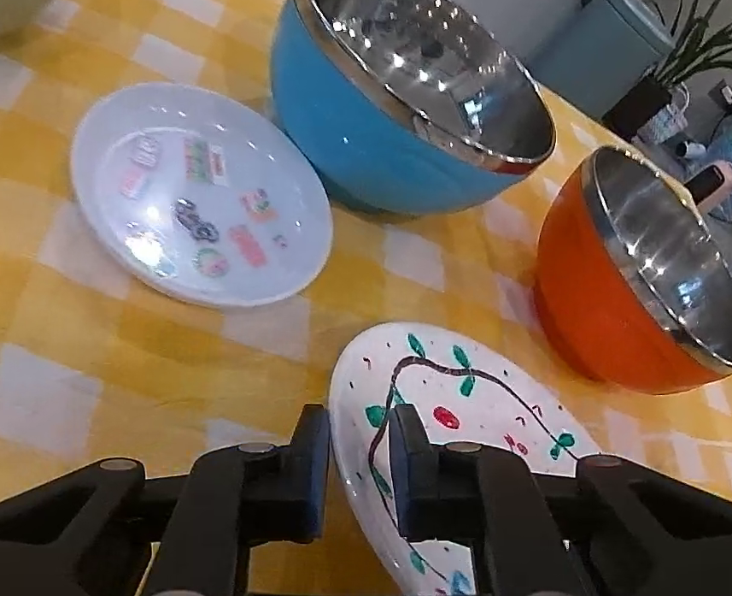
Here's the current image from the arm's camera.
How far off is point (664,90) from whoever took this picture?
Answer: 1791 mm
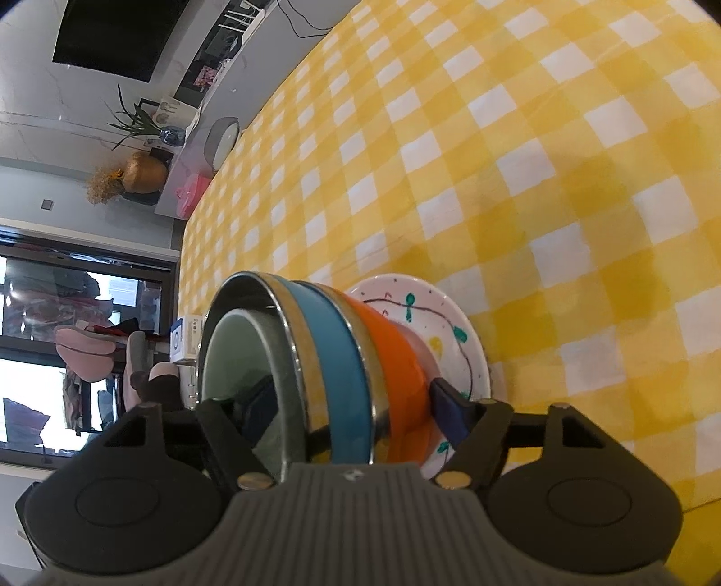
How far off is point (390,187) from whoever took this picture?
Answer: 247 mm
